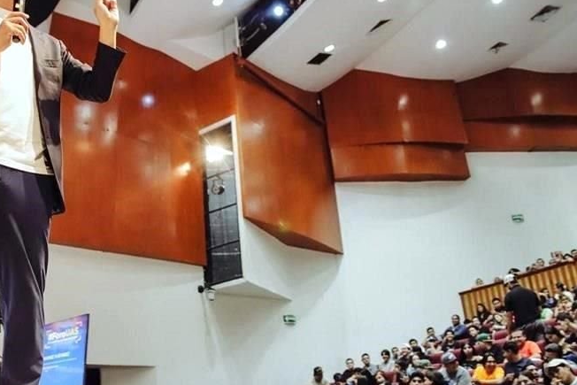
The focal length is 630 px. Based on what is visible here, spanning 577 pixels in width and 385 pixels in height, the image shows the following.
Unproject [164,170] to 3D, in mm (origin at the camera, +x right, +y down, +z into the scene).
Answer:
(-1631, -290, 8192)

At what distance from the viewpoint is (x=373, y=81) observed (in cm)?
1075

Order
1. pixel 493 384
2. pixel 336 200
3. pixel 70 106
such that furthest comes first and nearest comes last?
1. pixel 336 200
2. pixel 70 106
3. pixel 493 384

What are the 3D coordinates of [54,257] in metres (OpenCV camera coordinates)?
(-2.50, 0.70, 6.60)

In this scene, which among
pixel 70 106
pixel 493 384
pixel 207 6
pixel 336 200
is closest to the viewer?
pixel 493 384

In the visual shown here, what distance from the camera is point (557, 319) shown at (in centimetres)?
608

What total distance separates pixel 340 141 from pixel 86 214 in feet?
15.8

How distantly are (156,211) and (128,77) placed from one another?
5.96ft

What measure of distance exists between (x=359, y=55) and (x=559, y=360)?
22.2 ft

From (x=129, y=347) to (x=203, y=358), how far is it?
122 cm

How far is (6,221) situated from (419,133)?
9.92 metres

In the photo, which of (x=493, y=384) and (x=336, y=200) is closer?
(x=493, y=384)

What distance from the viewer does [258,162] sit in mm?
8875

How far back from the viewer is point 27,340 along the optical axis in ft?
3.94

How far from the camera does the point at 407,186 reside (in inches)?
427

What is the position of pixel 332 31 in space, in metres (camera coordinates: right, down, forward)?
(0.61, -2.27, 8.96)

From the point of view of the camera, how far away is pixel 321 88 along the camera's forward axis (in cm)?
1071

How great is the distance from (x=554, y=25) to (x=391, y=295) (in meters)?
5.03

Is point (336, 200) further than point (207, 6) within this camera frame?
Yes

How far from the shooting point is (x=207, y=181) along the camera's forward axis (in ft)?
29.0

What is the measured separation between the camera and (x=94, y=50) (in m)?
7.59

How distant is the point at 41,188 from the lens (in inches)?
49.6
